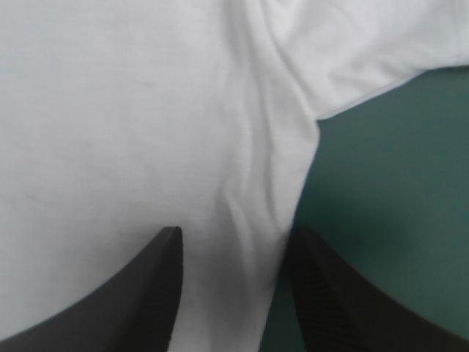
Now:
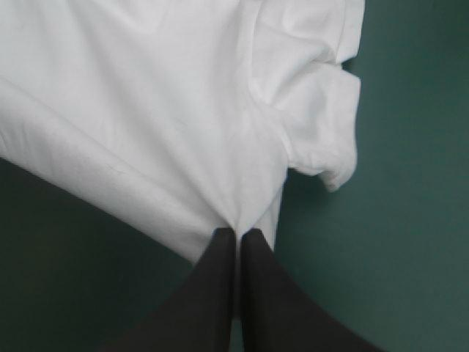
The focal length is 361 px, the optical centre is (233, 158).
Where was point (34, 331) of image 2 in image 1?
out of view
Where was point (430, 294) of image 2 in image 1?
out of view
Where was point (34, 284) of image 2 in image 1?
out of view
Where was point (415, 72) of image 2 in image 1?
out of view
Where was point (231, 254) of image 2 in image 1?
on the gripper
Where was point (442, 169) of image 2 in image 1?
out of view
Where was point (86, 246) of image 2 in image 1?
out of view
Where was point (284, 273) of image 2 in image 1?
on the gripper
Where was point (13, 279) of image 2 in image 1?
out of view
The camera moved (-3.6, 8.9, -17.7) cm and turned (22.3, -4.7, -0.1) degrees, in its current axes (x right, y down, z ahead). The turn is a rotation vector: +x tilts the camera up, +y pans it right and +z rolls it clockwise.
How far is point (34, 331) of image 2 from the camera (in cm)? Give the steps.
Same point in image 1: out of view, so can't triangulate
Depth by eye ~ 26.8 cm
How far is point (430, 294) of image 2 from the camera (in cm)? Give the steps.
Same point in image 1: out of view, so can't triangulate
Depth by eye ~ 24.1 cm
